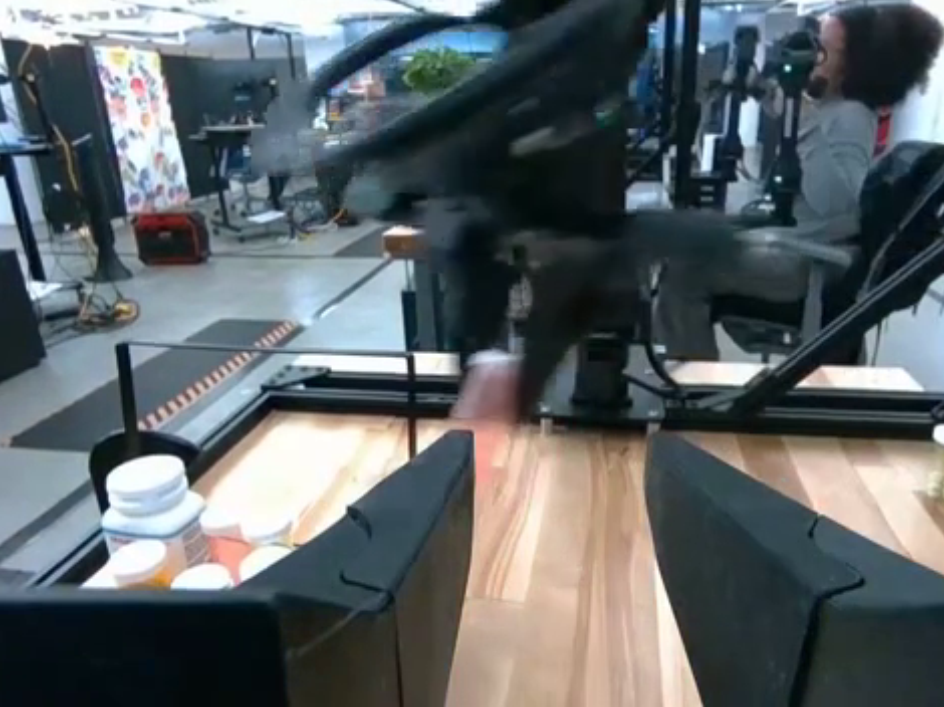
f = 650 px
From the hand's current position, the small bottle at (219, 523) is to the left.
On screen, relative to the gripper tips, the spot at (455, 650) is lower.
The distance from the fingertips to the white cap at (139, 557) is 323 millimeters.
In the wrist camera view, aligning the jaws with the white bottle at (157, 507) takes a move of 211 millimeters left and 152 millimeters down.
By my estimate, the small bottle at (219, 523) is 368 millimeters from the camera.
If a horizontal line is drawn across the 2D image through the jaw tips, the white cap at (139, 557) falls below it.
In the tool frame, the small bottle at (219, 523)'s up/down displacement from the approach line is 163 millimeters down.
